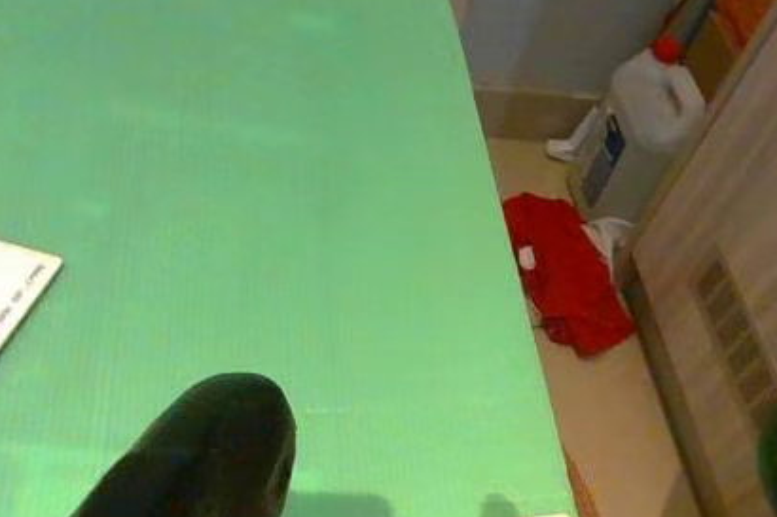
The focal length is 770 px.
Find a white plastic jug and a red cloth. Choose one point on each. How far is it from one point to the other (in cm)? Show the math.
White plastic jug: pixel (649, 116), depth ≈ 94.7 cm
Red cloth: pixel (569, 286), depth ≈ 98.7 cm
Offset in the image plane ≈ 22.8 cm
Depth offset = 98.7 - 94.7 = 4.0 cm
Distance = sqrt(offset in the image plane^2 + depth offset^2) = sqrt(22.8^2 + 4.0^2) = 23.1 cm
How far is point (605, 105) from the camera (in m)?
1.01
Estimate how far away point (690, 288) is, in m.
0.88
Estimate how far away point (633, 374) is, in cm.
99.1
